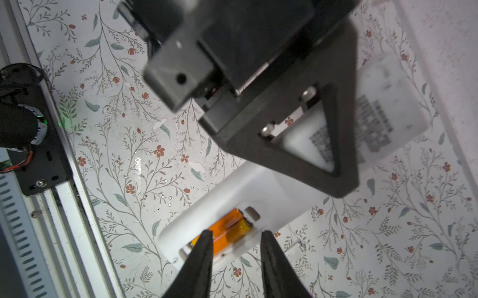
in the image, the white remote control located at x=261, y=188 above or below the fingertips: above
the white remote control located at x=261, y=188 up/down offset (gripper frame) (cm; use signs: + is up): 2
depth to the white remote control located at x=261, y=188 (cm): 10
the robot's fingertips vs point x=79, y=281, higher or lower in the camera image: higher
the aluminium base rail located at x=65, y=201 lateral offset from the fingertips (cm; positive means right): -29
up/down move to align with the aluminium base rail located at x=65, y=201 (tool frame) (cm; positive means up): -12
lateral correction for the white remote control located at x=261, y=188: right
